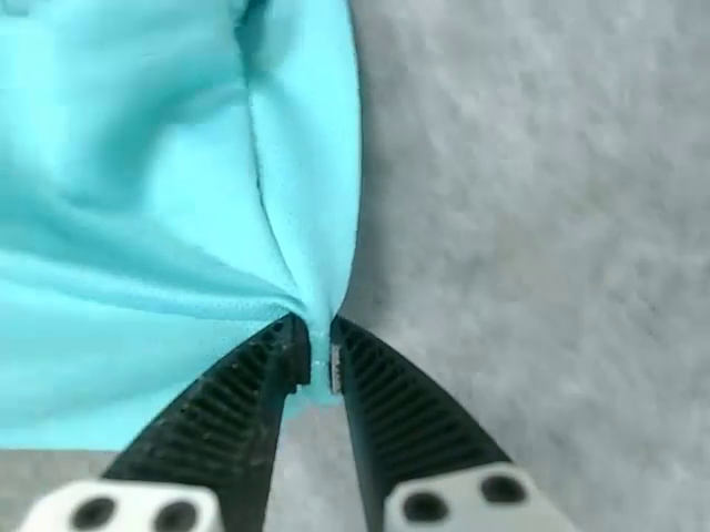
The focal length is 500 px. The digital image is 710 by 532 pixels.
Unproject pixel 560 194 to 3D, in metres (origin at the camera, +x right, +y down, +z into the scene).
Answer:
(0.065, -0.020, 0.155)

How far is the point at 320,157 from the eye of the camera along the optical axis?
0.453 feet

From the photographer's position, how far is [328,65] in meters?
0.135

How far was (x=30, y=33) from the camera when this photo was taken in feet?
0.440

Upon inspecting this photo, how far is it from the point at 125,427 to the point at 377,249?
95mm

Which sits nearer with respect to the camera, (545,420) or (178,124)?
(178,124)

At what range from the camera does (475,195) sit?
0.155 metres

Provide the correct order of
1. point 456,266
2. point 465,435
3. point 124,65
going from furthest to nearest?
1. point 456,266
2. point 124,65
3. point 465,435

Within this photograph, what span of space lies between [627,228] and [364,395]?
0.349ft

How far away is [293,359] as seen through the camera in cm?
11.7

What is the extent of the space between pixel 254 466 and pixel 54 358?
0.309 ft

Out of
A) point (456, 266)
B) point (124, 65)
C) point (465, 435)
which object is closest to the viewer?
point (465, 435)

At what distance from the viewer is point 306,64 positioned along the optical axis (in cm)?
13.5

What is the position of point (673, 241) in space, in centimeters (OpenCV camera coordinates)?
(10.2, -0.6, 15.9)

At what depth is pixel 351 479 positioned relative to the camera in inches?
7.38

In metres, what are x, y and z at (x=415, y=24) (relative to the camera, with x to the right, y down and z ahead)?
(0.019, -0.065, 0.140)

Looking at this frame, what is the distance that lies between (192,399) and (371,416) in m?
0.034

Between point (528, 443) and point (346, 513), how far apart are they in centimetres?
7.3

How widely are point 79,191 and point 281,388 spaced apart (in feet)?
0.264

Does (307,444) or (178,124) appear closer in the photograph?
(178,124)

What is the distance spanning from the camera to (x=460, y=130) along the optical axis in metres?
0.149

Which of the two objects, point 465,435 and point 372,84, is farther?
point 372,84

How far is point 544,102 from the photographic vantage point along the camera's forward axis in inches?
5.75
